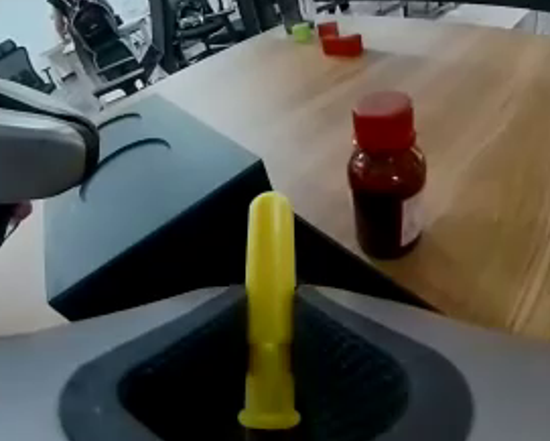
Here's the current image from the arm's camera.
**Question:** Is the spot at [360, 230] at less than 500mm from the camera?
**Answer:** Yes

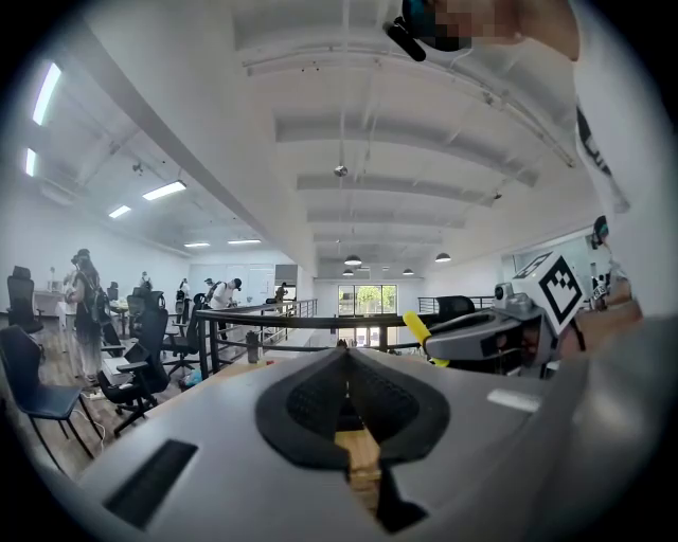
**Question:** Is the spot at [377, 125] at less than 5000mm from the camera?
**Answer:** Yes

